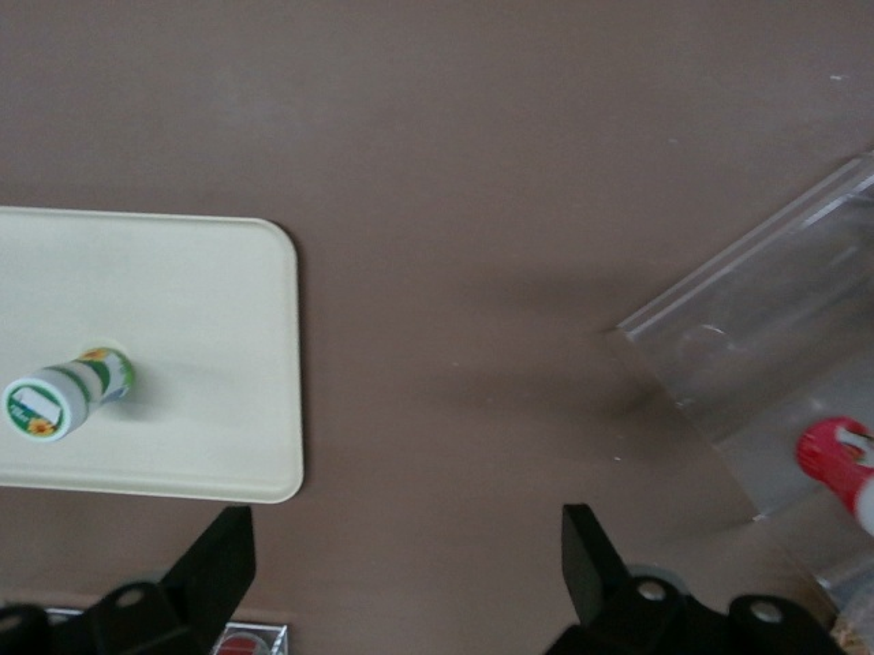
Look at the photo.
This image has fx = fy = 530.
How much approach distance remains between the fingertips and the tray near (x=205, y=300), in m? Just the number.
0.308
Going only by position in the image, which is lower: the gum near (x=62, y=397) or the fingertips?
the fingertips
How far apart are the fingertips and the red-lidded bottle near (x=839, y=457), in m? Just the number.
0.394
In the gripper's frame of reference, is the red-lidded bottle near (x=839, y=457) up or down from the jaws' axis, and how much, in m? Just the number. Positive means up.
-0.075
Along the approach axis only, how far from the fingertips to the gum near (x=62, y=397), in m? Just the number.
0.238
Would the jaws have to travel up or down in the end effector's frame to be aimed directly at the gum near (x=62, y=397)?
down
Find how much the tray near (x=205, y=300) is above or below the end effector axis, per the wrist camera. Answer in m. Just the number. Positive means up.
0.038
